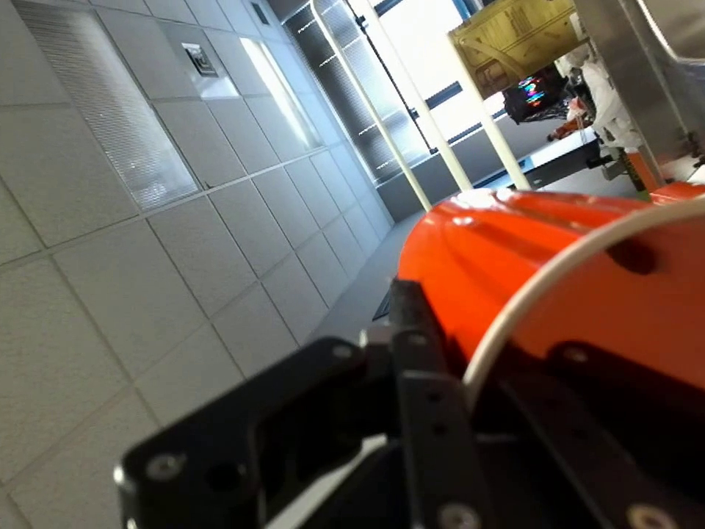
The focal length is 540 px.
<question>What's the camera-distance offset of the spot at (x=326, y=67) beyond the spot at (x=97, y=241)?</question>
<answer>3.98 meters</answer>
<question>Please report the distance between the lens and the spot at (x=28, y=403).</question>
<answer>1.99 meters</answer>
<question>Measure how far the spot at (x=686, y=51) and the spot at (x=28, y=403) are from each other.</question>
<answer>2.25 meters</answer>
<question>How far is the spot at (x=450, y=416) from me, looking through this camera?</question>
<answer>0.09 meters</answer>
